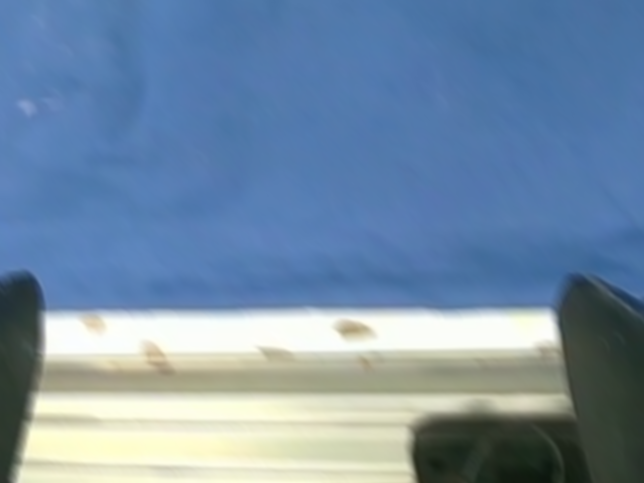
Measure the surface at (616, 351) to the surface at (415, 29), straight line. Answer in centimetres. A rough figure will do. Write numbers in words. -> Fourteen centimetres.
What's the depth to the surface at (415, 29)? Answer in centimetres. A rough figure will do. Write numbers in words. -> Twenty-four centimetres.
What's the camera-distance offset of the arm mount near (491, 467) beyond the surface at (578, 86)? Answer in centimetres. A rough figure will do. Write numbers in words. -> Ten centimetres.
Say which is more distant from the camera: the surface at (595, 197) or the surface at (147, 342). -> The surface at (147, 342).
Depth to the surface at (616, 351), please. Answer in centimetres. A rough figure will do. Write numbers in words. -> Twelve centimetres.
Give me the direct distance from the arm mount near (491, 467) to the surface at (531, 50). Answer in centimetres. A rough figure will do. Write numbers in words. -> Seventeen centimetres.
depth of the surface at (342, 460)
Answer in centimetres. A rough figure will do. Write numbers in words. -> Thirty-seven centimetres.
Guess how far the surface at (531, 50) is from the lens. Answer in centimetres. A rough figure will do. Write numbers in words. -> Twenty-four centimetres.
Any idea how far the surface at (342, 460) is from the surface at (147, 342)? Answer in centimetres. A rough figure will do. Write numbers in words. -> Nine centimetres.
